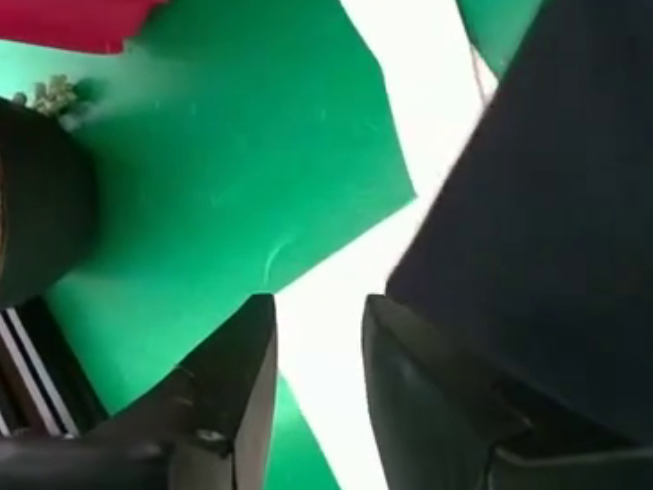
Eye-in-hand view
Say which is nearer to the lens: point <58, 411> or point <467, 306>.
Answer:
Closer: point <467, 306>
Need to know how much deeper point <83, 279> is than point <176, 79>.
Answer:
Point <83, 279> sits 42 mm further back.
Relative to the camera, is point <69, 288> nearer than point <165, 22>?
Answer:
No
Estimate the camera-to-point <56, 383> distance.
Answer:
The camera is 269 mm from point <56, 383>.
